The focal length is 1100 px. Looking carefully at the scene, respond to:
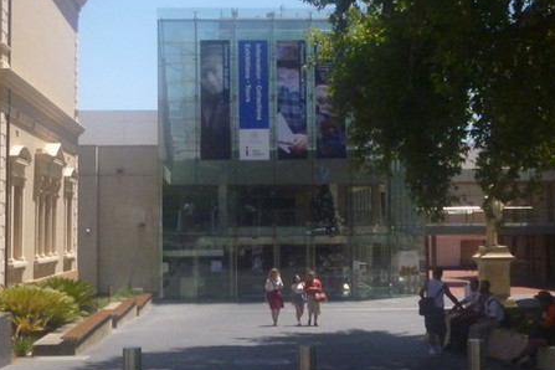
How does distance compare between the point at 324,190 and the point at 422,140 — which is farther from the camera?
the point at 324,190

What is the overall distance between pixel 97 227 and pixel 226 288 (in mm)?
6909

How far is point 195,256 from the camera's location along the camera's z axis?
45058 mm

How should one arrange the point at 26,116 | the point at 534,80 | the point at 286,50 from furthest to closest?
the point at 286,50
the point at 26,116
the point at 534,80

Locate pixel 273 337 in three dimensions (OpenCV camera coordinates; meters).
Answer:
(-0.09, 3.49, 25.27)

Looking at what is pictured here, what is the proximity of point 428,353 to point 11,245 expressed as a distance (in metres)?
13.3

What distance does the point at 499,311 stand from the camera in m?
20.0

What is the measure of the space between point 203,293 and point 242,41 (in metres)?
10.4

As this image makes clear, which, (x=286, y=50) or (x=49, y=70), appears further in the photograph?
(x=286, y=50)

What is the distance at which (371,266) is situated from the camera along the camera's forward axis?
4625 centimetres

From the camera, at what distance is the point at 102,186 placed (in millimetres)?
48021

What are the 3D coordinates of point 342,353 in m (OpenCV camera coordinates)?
(1.22, 3.17, 20.73)

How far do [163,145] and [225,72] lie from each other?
408 cm

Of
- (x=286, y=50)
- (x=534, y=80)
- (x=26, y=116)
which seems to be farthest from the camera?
(x=286, y=50)

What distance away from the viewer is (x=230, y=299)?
44694mm

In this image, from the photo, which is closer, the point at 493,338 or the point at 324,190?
the point at 493,338

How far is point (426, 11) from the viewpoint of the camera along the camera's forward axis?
14897 millimetres

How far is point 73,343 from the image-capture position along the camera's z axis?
818 inches

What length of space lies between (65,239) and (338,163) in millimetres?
12230

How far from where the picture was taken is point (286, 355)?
66.3 ft

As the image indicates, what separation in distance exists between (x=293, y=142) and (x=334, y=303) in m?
6.89

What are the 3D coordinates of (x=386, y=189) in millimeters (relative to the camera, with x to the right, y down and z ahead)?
(4674, 182, 46860)

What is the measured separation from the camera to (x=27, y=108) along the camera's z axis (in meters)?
31.3
